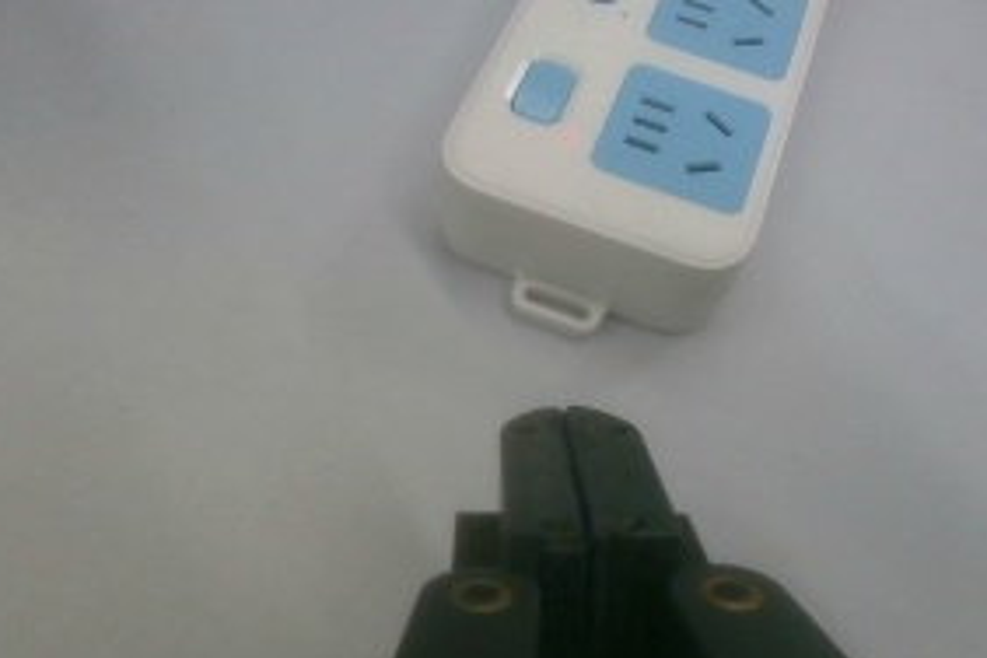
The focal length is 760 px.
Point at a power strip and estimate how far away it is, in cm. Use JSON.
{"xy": [617, 131], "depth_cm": 16.9}
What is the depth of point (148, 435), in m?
0.165
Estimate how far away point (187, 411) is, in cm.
16.8
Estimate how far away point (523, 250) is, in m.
0.172
